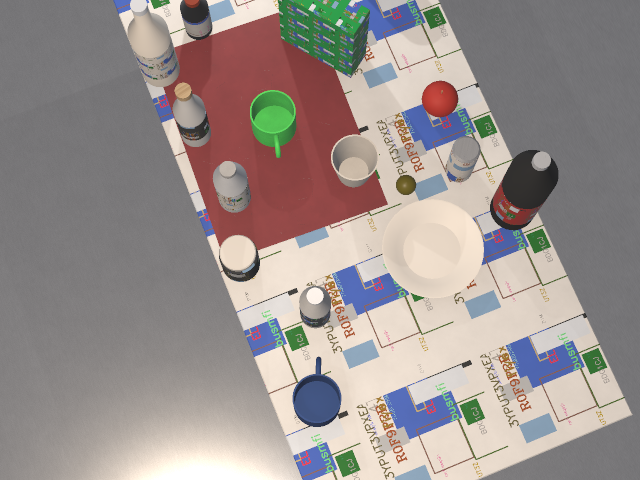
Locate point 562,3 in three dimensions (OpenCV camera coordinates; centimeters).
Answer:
(67.3, -65.7, 322.1)

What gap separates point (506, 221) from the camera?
7.268ft

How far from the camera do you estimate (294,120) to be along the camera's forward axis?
2.239 meters

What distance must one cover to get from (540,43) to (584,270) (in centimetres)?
64.5

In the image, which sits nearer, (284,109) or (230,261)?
(230,261)

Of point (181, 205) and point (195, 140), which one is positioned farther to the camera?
point (181, 205)

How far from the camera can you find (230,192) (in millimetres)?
2139

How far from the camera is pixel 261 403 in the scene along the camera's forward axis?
295.6 centimetres

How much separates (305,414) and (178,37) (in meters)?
0.804

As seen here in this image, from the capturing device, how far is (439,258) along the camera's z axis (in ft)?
7.360

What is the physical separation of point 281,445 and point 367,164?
950mm

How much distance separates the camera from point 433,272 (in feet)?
7.338

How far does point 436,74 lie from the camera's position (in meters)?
2.338

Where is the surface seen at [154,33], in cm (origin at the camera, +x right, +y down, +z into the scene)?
(-30.3, -37.8, 212.5)

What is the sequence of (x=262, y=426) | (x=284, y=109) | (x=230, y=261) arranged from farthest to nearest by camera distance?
(x=262, y=426), (x=284, y=109), (x=230, y=261)

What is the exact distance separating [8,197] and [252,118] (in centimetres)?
107.7

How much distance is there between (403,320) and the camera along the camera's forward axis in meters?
2.218
